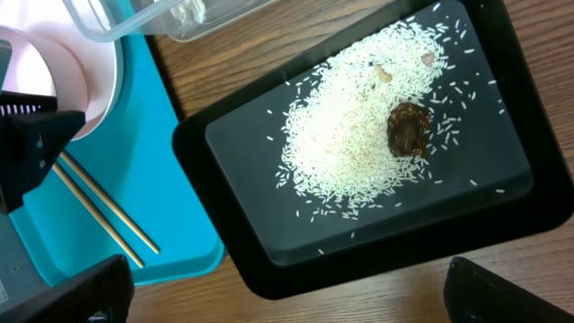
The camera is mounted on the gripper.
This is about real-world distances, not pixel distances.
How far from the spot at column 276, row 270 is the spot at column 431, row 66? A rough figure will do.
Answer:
Roughly 239mm in a straight line.
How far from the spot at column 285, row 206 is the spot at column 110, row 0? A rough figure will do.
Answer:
Roughly 222mm in a straight line.
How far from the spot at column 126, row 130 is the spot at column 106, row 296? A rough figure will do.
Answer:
Roughly 305mm in a straight line.
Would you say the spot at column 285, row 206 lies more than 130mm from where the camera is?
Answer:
yep
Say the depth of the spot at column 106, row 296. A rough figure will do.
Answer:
Roughly 83mm.
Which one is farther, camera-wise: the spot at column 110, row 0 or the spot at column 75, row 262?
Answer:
The spot at column 75, row 262, I'd say.
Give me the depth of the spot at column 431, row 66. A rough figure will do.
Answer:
I'd estimate 248mm.
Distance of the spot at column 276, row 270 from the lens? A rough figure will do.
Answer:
About 340mm from the camera.
